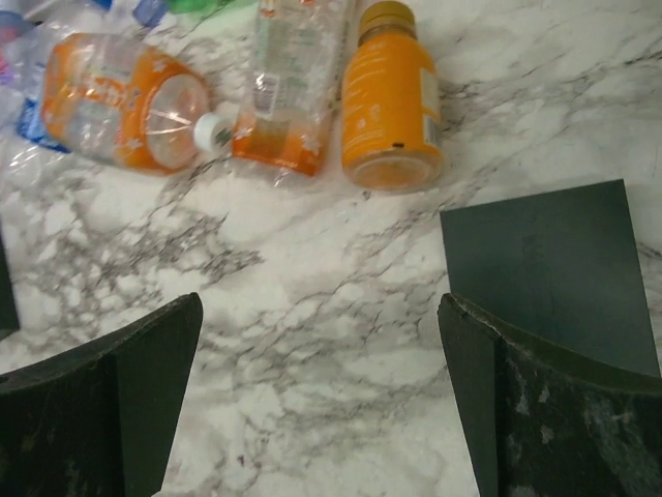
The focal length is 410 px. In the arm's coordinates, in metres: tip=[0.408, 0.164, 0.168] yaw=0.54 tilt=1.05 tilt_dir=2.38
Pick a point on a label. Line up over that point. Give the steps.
Label: pixel (389, 88)
Going straight down, the gripper lands at: (420, 300)
Gap right in the picture ≈ 0.004 m
Gap up in the picture ≈ 0.125 m
Picture right, in the arm's axes = (cos(yaw), sin(yaw)) = (cos(0.54), sin(0.54)) = (0.858, 0.514)
Picture up, in the arm's axes = (-sin(yaw), cos(yaw)) = (-0.514, 0.858)
Move = gap right × picture right + gap up × picture up = 0.004 × (0.858, 0.514) + 0.125 × (-0.514, 0.858) = (-0.061, 0.109) m
New position = tip + move = (0.408, 0.164) + (-0.061, 0.109) = (0.347, 0.273) m
Length of the move = √((-0.061)² + 0.109²) = 0.125 m
Lined up before the move (within 0.02 m)? 0.125 ≥ 0.02, so no
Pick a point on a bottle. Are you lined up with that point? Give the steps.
Bottle: pixel (391, 114)
Going straight down, the gripper lands at: (420, 300)
Gap right in the picture ≈ 0.005 m (as if seen from straight overhead; perspective puts the point's pixel left of the landing spot)
Gap up in the picture ≈ 0.108 m
Picture right, in the arm's axes = (cos(yaw), sin(yaw)) = (cos(0.54), sin(0.54)) = (0.858, 0.514)
Picture up, in the arm's axes = (-sin(yaw), cos(yaw)) = (-0.514, 0.858)
Move = gap right × picture right + gap up × picture up = 0.005 × (0.858, 0.514) + 0.108 × (-0.514, 0.858) = (-0.051, 0.095) m
New position = tip + move = (0.408, 0.164) + (-0.051, 0.095) = (0.357, 0.259) m
Length of the move = √((-0.051)² + 0.095²) = 0.108 m
Lined up (within 0.02 m)? 0.108 ≥ 0.02, so no
